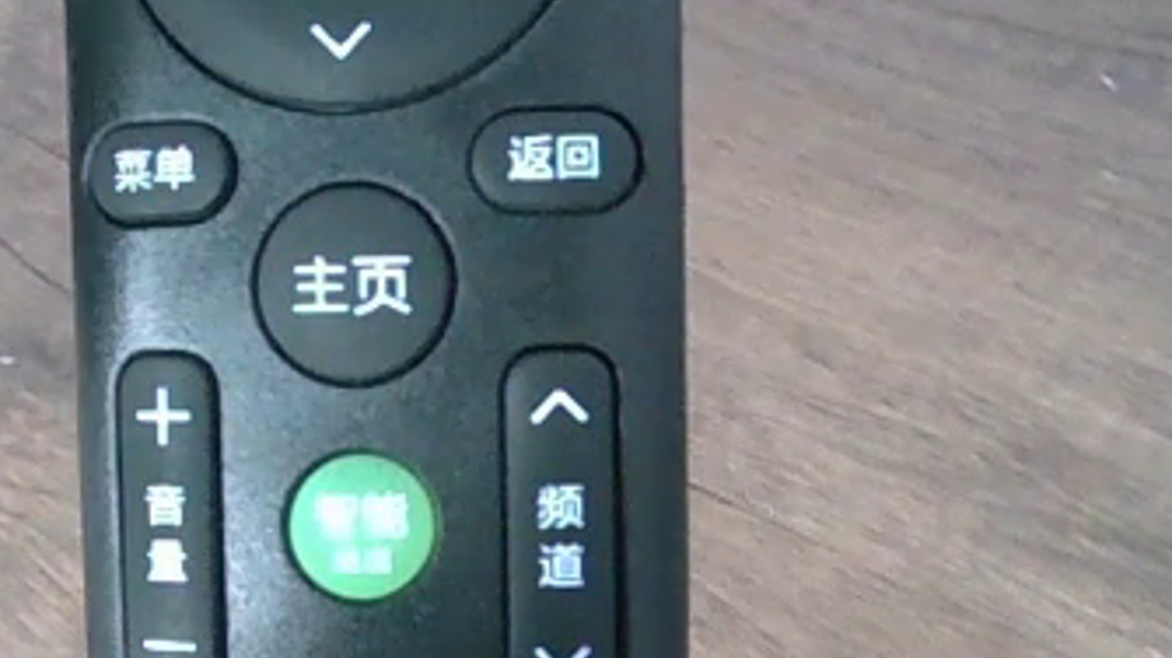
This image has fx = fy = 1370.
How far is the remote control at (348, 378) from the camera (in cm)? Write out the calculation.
Real size ≈ 3.7 cm
Endpoints: (83, 382), (685, 373)
Apparent size = √((685 − 83)² + (382 − 373)²) = 602 px
Depth = focal length × real size / apparent size = 1370 × 3.7 / 602 = 8.4 cm
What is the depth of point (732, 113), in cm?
32.0
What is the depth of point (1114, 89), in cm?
28.8
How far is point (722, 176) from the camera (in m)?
0.314
